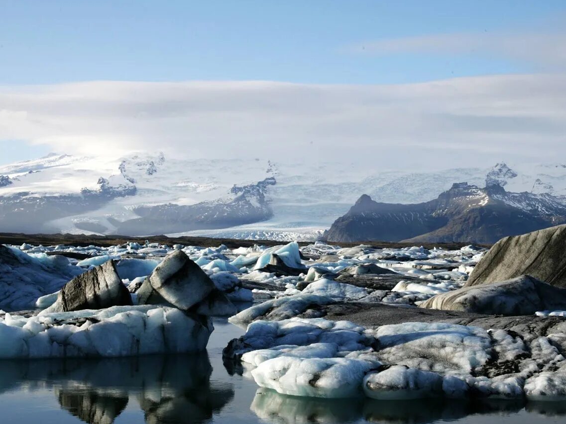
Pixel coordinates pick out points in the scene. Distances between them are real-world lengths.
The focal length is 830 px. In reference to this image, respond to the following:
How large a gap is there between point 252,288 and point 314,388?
1450 cm

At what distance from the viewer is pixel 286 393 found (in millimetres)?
9588

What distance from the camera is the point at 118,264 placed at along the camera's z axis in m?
23.9

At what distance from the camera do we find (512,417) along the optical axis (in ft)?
27.8

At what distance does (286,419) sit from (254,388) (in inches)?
62.7

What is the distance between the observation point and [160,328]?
12.5 m

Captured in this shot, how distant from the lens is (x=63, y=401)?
30.6ft

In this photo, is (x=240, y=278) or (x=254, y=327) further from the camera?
(x=240, y=278)

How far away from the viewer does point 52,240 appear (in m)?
75.2

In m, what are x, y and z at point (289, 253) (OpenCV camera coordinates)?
(0.29, 1.74, 34.85)

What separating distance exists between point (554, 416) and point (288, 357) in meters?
3.08

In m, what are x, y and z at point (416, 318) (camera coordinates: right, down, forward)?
(2.05, 1.64, 12.71)

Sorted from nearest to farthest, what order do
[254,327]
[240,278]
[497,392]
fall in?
1. [497,392]
2. [254,327]
3. [240,278]

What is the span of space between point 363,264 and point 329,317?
16.0 metres

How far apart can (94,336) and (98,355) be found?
27cm

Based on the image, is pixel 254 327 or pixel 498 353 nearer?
pixel 498 353

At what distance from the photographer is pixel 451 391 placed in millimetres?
9239

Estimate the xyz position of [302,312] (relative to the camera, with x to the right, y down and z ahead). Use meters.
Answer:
(0.33, 1.68, 13.85)

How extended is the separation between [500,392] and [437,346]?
4.13 feet

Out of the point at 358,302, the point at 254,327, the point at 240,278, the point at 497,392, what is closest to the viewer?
the point at 497,392

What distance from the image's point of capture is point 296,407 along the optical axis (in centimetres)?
905

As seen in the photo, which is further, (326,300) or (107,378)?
(326,300)

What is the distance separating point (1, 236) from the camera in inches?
2904
